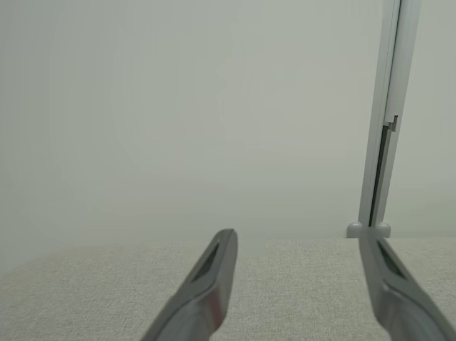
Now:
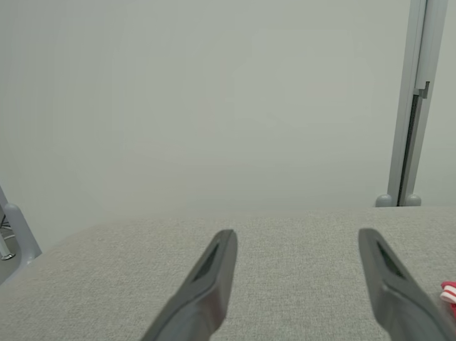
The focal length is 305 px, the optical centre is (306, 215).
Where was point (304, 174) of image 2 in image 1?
[276, 200]
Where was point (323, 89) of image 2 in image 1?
[295, 119]
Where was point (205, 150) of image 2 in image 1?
[175, 174]
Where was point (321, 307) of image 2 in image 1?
out of view
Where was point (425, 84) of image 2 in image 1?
[394, 117]
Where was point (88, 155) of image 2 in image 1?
[50, 176]
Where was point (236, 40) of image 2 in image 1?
[209, 68]
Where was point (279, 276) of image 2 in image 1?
[239, 316]
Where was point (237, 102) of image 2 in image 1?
[209, 128]
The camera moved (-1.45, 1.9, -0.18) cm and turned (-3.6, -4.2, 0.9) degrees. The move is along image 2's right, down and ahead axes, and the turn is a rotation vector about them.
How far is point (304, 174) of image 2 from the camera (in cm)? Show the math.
Same point in image 1: (276, 200)
Lens distortion: small
Corrected for the turn = (276, 200) rotated by (3.6, 4.2, -0.9) degrees = (298, 181)
Shift in y = 181 − 174 = 7 px, too small to triangulate
Depth ≈ 75.0 cm
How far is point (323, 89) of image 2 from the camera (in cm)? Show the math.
Same point in image 1: (295, 119)
Lens distortion: small
Corrected for the turn = (295, 119) rotated by (3.6, 4.2, -0.9) degrees = (316, 98)
Shift in y = 98 − 89 = 9 px, too small to triangulate
Depth ≈ 66.3 cm
